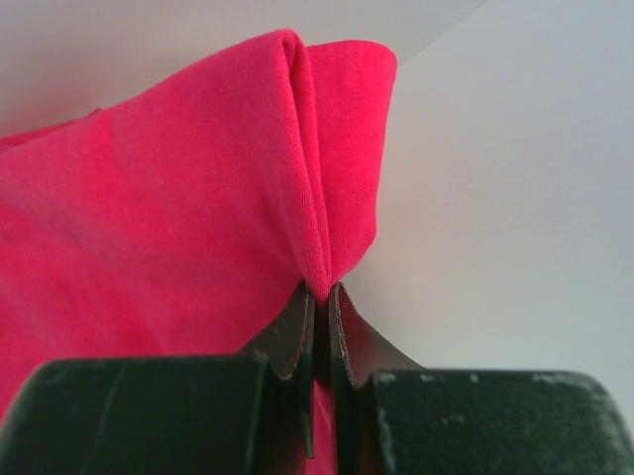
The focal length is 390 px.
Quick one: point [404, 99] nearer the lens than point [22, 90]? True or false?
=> false
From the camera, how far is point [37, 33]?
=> 195 mm
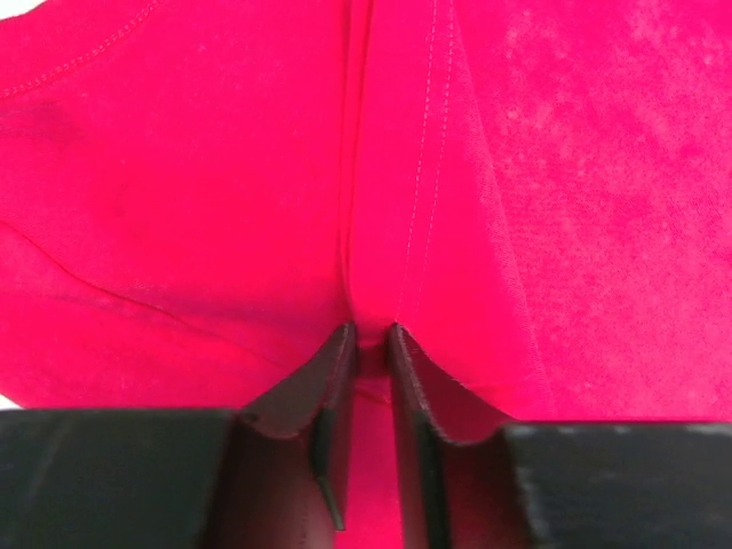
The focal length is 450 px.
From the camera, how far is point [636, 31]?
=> 146 mm
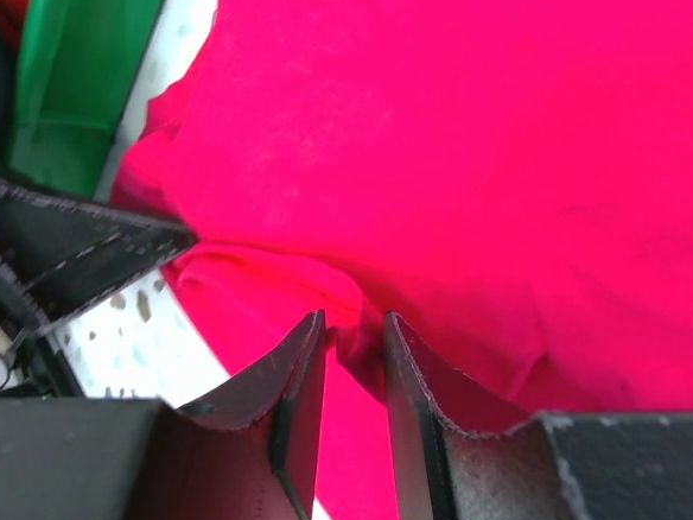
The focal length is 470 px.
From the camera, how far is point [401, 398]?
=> 99 mm
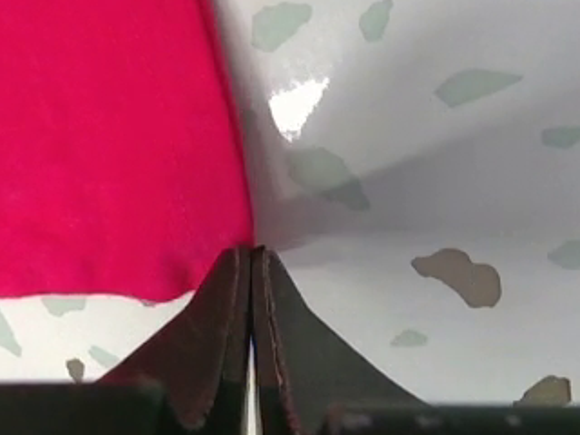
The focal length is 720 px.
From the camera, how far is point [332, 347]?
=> 94 mm
